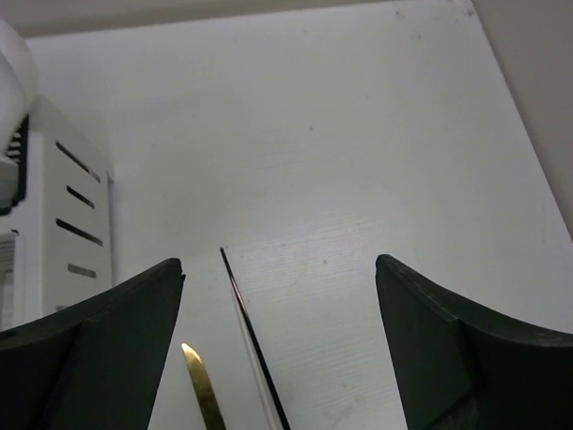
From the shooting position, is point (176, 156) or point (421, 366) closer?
point (421, 366)

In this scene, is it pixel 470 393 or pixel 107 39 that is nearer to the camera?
pixel 470 393

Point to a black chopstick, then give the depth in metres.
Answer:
(257,349), 0.351 metres

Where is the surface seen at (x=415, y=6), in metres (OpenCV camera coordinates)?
(0.173, -0.280, 0.489)

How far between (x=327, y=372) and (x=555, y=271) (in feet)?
0.901

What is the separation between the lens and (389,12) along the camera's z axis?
1.578 feet

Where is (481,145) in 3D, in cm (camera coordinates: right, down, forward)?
(23.3, -8.3, 43.4)

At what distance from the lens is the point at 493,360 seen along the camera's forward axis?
62mm

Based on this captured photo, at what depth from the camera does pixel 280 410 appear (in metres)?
0.338

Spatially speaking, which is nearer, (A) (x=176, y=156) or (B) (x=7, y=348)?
(B) (x=7, y=348)

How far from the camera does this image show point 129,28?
17.51 inches

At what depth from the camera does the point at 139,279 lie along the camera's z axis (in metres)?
0.115

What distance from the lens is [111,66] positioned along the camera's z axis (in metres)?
0.427

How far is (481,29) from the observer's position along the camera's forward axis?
1.592 feet

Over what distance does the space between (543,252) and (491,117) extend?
0.172 m

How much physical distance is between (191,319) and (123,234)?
110 mm

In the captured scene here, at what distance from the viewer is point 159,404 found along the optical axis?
0.334 meters

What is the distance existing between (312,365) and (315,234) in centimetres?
13.0
